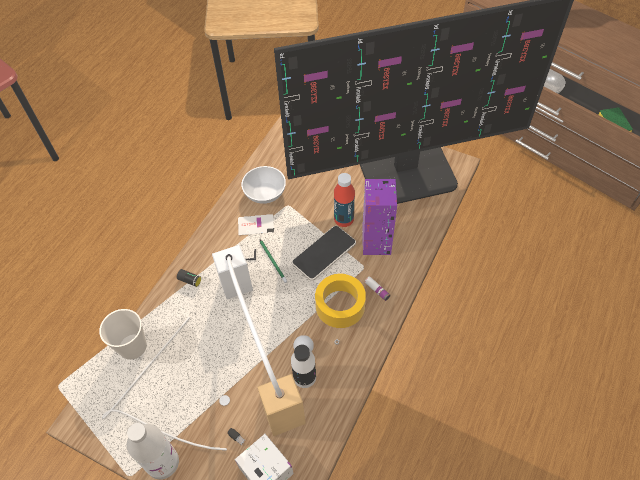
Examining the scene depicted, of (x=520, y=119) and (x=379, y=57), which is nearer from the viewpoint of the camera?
(x=379, y=57)

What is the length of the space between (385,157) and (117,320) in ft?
2.37

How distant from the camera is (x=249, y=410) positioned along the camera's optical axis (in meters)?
1.29

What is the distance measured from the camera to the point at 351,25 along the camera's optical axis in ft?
10.30

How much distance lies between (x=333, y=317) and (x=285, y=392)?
23.1 cm

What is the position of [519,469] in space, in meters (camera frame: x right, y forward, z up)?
(0.610, 1.935, -0.701)

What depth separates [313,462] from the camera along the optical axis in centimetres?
122.5

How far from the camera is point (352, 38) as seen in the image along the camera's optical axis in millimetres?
1220

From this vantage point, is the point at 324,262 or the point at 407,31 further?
the point at 324,262

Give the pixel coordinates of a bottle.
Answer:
(152, 450)

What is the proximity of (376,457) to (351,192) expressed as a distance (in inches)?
37.33

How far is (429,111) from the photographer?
4.734 ft

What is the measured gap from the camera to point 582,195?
8.249 feet

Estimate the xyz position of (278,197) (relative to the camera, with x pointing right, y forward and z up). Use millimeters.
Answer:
(-102, 1556, 104)

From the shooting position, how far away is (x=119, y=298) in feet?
7.56

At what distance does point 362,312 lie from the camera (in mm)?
1382

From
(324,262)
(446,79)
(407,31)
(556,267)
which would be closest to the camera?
(407,31)

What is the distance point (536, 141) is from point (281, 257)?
152.3 centimetres
